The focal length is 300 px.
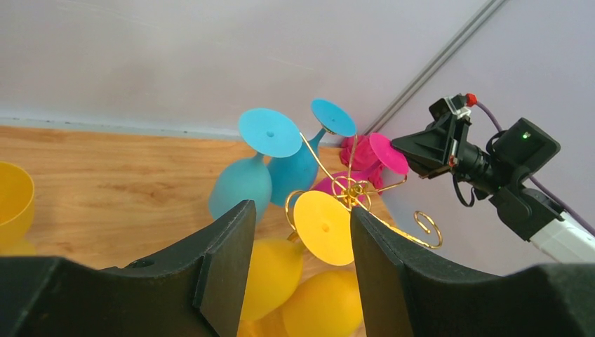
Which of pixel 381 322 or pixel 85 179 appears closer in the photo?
pixel 381 322

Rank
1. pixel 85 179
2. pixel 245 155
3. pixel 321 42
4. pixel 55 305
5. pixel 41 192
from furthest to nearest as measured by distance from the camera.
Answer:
pixel 245 155, pixel 321 42, pixel 85 179, pixel 41 192, pixel 55 305

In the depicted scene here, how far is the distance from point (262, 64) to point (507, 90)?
0.621 m

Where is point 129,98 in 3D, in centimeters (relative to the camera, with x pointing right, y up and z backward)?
(-34.8, 14.6, -60.2)

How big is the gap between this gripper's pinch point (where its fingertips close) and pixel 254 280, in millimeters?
197

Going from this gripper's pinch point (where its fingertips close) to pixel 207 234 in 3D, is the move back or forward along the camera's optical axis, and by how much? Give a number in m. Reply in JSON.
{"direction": "back", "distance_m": 0.049}

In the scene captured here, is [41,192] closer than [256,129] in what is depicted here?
No

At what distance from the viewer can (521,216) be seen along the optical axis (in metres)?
0.434

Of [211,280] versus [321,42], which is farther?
[321,42]

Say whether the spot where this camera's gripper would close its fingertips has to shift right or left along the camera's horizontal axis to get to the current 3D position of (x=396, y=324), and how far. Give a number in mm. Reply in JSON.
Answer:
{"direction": "right", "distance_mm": 24}

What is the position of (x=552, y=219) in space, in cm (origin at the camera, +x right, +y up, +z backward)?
(34.7, -6.6, -41.6)

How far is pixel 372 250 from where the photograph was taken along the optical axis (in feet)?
0.329

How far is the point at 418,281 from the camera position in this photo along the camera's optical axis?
0.062 metres

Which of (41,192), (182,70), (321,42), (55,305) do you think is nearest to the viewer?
(55,305)

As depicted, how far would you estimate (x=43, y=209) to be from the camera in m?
0.465

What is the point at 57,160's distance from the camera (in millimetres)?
521

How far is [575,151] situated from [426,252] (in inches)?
32.11

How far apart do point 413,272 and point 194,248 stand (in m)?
0.060

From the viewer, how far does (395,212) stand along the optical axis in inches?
40.41

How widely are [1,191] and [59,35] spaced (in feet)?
0.872

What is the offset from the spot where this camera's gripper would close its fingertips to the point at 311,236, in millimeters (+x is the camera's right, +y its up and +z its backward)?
(8, -37, -109)

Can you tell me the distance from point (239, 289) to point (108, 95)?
0.614 m

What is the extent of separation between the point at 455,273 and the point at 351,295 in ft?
0.932

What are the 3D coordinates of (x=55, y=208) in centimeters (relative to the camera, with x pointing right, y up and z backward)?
(-39.2, -5.9, -47.4)

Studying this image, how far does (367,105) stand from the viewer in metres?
0.960

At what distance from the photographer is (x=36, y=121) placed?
545 millimetres

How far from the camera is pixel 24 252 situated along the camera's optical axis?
0.421 meters
